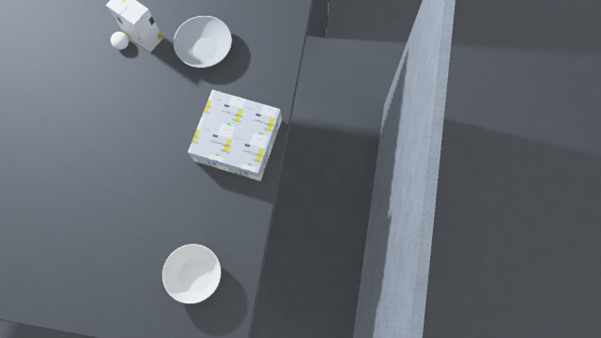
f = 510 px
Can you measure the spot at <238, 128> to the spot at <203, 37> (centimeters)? 28.4
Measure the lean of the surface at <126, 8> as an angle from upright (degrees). 90
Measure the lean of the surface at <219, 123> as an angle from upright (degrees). 90
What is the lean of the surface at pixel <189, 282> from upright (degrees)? 90
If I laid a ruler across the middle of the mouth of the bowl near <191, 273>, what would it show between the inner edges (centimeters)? 11.5
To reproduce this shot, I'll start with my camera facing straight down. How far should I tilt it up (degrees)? 16
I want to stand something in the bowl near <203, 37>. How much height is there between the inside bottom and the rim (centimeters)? 3.4
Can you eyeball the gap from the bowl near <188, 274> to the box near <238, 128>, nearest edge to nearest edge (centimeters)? 17.6
